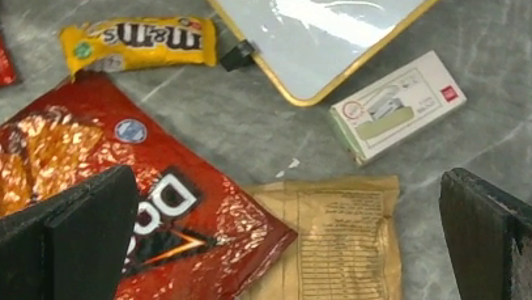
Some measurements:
Does the end effector need a leftward or rightward shift to align with the small white box located at [381, 115]? Right, I think.
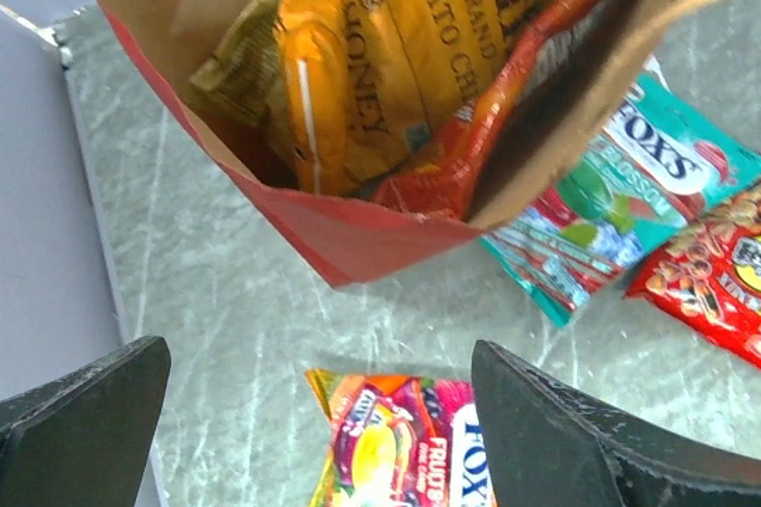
Does the end effector need a leftward or rightward shift to align with the yellow pack located at [395, 34]? Right, I think.
